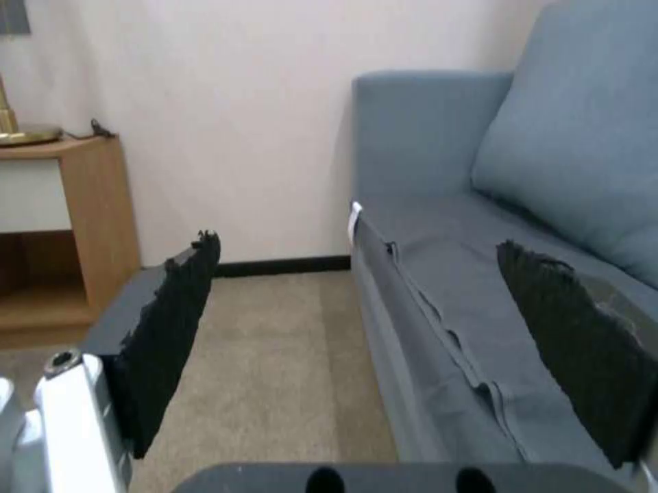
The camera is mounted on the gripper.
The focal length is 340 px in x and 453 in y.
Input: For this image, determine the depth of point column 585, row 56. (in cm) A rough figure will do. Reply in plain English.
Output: Somewhere near 76 cm.
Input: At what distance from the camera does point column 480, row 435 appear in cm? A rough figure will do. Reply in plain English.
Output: Roughly 34 cm from the viewpoint.
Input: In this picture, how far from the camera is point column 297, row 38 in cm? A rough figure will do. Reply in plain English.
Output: Looks like 115 cm.
